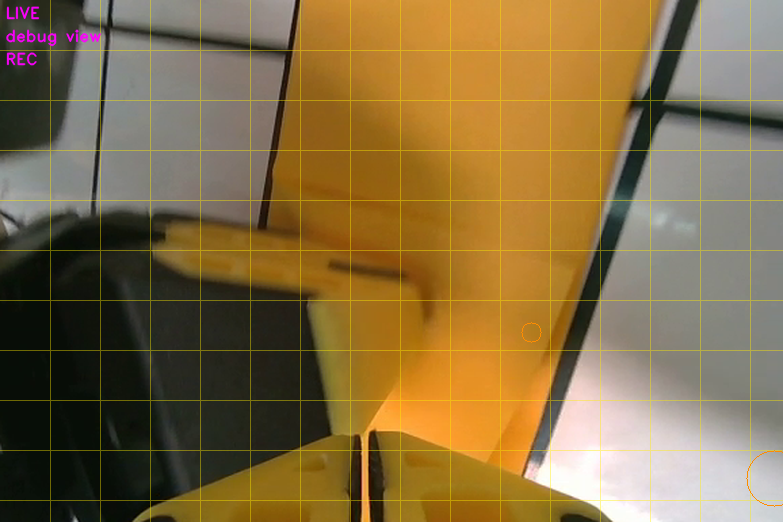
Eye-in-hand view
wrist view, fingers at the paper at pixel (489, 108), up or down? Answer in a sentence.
To point right at the paper at pixel (489, 108), the image-frame shift for the gripper is up.
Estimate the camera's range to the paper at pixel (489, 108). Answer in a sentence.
The paper at pixel (489, 108) appears at a camera distance of 0.126 m.
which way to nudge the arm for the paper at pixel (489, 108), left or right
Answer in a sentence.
To line up with the paper at pixel (489, 108), the gripper must shift right.
